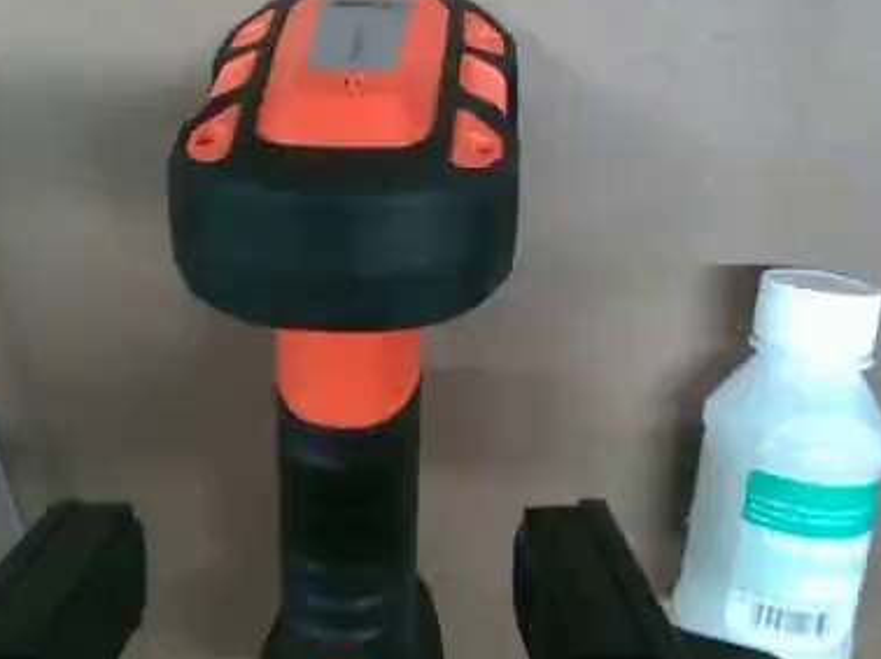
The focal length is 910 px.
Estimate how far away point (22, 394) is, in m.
0.270
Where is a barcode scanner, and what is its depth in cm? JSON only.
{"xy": [343, 168], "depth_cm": 16.2}
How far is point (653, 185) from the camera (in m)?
0.245
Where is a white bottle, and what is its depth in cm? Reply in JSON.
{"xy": [798, 443], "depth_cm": 21.8}
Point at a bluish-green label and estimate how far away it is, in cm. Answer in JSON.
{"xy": [788, 506], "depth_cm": 21.9}
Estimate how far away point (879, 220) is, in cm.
24.4
